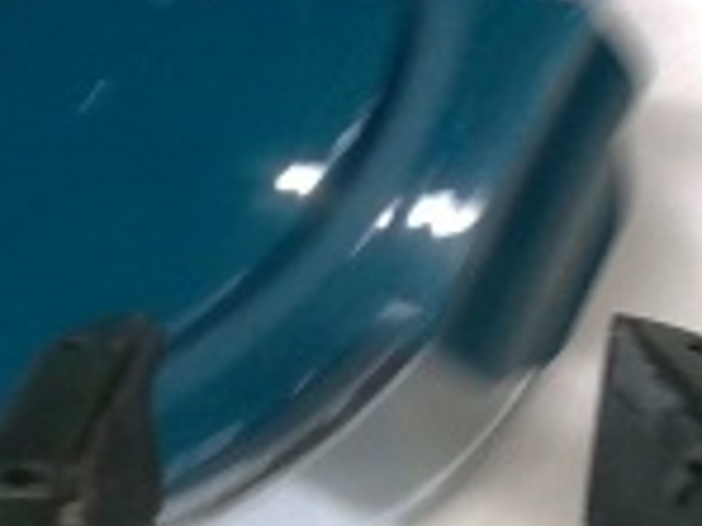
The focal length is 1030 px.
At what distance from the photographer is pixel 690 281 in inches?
15.25

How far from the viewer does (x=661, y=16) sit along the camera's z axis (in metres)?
0.465

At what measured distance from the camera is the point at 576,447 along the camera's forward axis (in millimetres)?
374

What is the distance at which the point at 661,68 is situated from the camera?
0.451 meters

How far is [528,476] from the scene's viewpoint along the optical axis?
376 mm

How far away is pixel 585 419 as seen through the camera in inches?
14.88

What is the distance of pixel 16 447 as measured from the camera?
79mm
